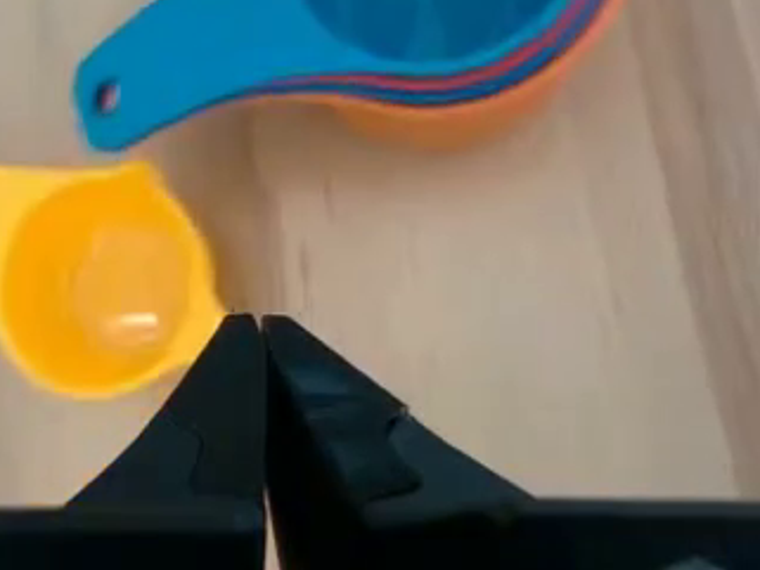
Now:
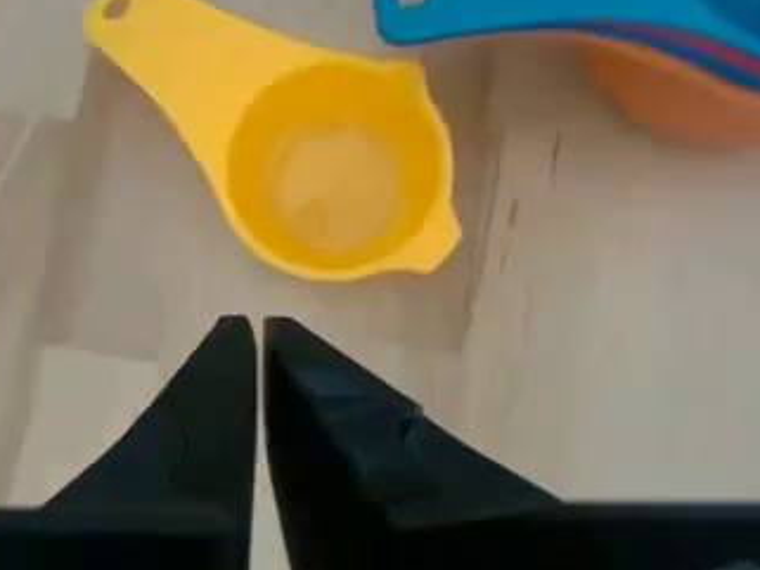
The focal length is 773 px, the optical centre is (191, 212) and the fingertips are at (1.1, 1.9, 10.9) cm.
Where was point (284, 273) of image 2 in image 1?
[77, 399]
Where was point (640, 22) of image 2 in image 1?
[299, 75]
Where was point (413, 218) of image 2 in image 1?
[180, 311]
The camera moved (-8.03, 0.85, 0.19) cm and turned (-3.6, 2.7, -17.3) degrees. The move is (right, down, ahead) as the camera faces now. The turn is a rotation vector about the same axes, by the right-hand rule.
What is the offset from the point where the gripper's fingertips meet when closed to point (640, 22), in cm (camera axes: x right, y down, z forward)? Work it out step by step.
Match in image 1: (299, 75)
Lens distortion: small
Corrected for the turn = (299, 75) rotated by (3.6, -2.7, 17.3) degrees = (307, 59)
Disparity in x = 307 - 640 = -333 px
Pixels from centre = 307 - 191 = 116 px
Depth = (focal length · move right - pixels from centre · move ahead) / disparity = (773 · (-8.03) - 116 · 0.19) / (-333) = (-6207.19 - 22.04) / (-333) = -6229.23 / (-333) = 18.7 cm
Right of the camera = (x - centre x) · depth / focal length = (640 - 191) · 18.7 / 773 = 10.9 cm
Down from the camera = (y - centre y) · depth / focal length = (22 - 212) · 18.7 / 773 = -4.6 cm
Offset = (right, down, depth) - fingertips = (10.9, -4.6, 18.7) - (1.1, 1.9, 10.9) = (9.8, -6.5, 7.8) cm
Between the fingers? no
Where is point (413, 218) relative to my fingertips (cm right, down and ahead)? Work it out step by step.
Match in image 1: (180, 311)
Lens distortion: small
Corrected for the turn = (180, 311) rotated by (3.6, -2.7, 17.3) degrees = (123, 250)
Disparity in x = 123 - 413 = -290 px
Pixels from centre = 123 - 191 = -68 px
Depth = (focal length · move right - pixels from centre · move ahead) / disparity = (773 · (-8.03) - (-68) · 0.19) / (-290) = (-6207.19 - (-12.92)) / (-290) = -6194.27 / (-290) = 21.4 cm
Right of the camera = (x - centre x) · depth / focal length = (413 - 191) · 21.4 / 773 = 6.1 cm
Down from the camera = (y - centre y) · depth / focal length = (218 - 212) · 21.4 / 773 = 0.2 cm
Offset = (right, down, depth) - fingertips = (6.1, 0.2, 21.4) - (1.1, 1.9, 10.9) = (5.0, -1.7, 10.5) cm
Between the fingers? no
